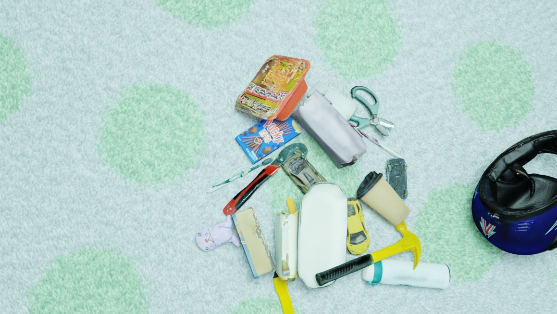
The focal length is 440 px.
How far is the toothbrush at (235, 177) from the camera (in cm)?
114.8
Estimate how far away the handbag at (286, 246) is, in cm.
106.4
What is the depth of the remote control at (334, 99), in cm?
119.2
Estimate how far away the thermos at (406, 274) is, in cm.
116.1
